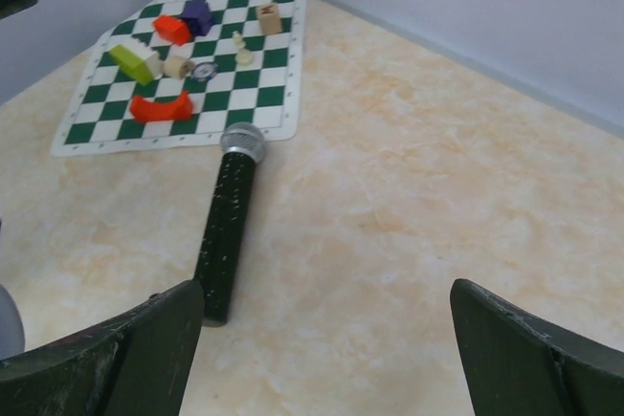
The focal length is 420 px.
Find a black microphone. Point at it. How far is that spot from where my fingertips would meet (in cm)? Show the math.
Where the fingertips would meet: pixel (327, 289), depth ≈ 14.9 cm
Black microphone: pixel (240, 142), depth ≈ 45.4 cm
Forward = object depth − fingertip depth = 45.4 − 14.9 = 30.5 cm
Right of the fingertips ≈ -10.3 cm
Down from the fingertips ≈ -11.9 cm
Total distance = √(forward² + right² + down²) = √(30.5² + (-10.3)² + (-11.9)²) = 34.3 cm
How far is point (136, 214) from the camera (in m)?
0.480
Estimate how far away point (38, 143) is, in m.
0.557
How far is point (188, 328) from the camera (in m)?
0.132
